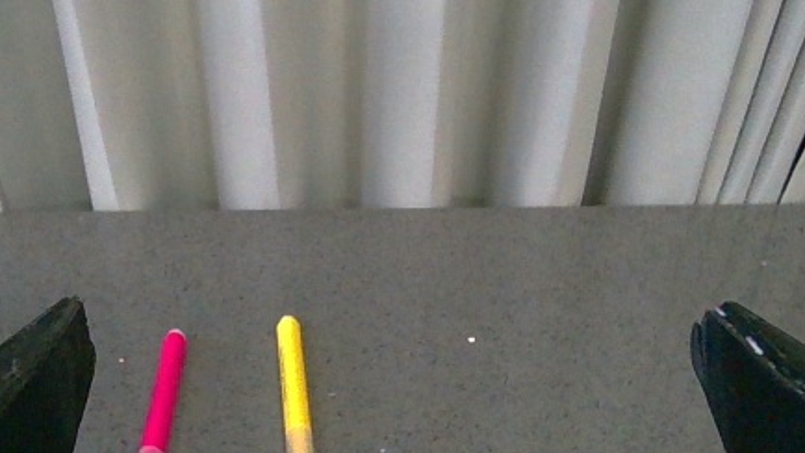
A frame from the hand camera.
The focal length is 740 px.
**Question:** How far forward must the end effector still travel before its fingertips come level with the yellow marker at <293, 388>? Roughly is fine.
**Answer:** 25 cm in the pointing direction.

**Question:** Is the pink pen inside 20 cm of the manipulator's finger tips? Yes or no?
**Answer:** no

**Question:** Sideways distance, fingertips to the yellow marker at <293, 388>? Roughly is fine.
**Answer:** 3 cm to the left or so.

